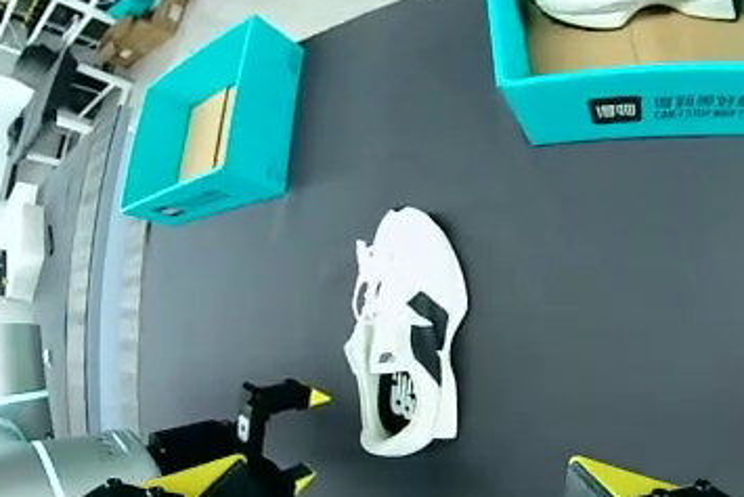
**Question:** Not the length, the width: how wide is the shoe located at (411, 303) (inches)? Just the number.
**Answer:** 4.4

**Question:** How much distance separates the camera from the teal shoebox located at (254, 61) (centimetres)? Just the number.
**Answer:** 60.2

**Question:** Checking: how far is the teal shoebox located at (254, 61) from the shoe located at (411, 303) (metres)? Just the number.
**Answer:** 0.478

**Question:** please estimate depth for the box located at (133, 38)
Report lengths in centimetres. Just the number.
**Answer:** 261.3

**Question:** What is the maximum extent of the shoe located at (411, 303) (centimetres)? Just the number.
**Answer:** 28.8

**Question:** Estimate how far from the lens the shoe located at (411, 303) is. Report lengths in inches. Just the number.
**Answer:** 19.3

